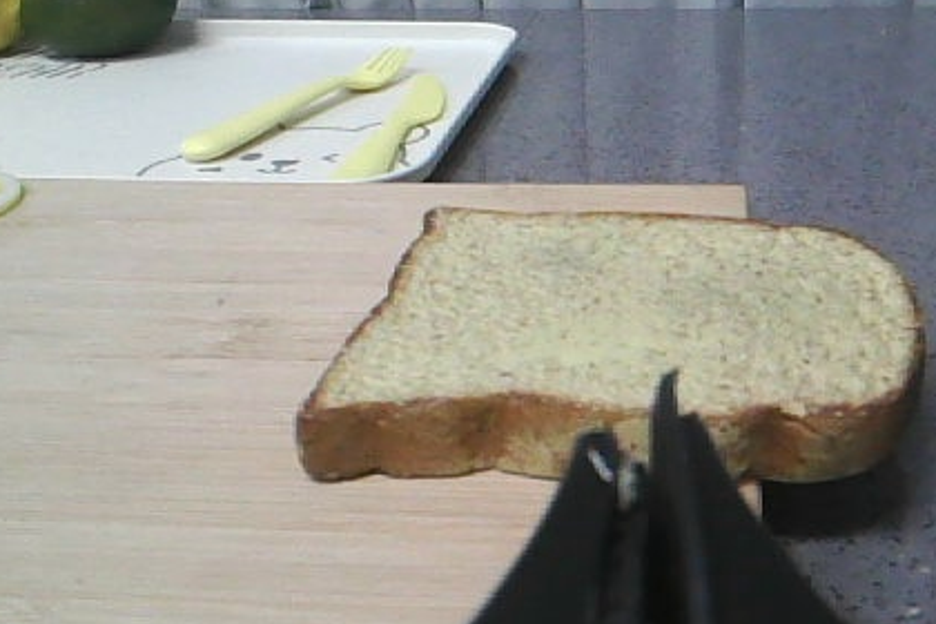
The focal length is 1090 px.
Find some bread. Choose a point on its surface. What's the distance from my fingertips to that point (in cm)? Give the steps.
Where the fingertips would meet: at (652, 511), depth ≈ 11.7 cm
Bread: at (631, 335), depth ≈ 27.0 cm
Ahead = object depth - fingertip depth = 27.0 - 11.7 = 15.3 cm
Right of the fingertips ≈ -0.1 cm
Down from the fingertips ≈ -0.1 cm
Distance = √(ahead² + right² + down²) = √(15.3² + (-0.1)² + (-0.1)²) = 15.3 cm
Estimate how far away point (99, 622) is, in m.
0.210
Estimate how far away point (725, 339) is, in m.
0.266
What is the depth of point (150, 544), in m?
0.230
